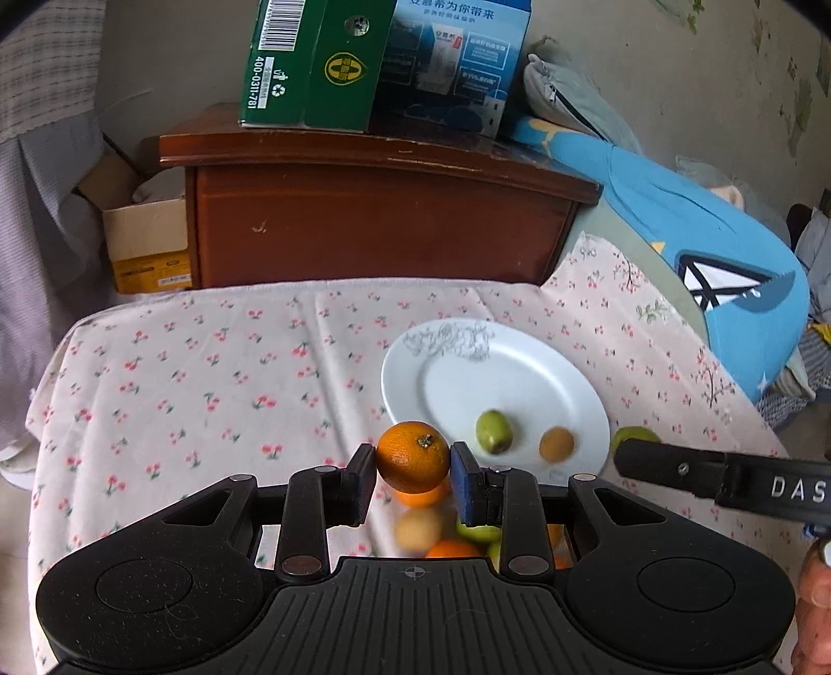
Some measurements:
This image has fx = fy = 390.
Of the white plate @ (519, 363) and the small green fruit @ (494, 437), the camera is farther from the white plate.
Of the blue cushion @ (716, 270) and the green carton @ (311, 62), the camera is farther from the blue cushion.
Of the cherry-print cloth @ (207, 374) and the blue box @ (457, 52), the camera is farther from the blue box.
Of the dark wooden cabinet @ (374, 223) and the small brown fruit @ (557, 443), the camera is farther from the dark wooden cabinet.
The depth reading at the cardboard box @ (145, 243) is 0.391 metres.
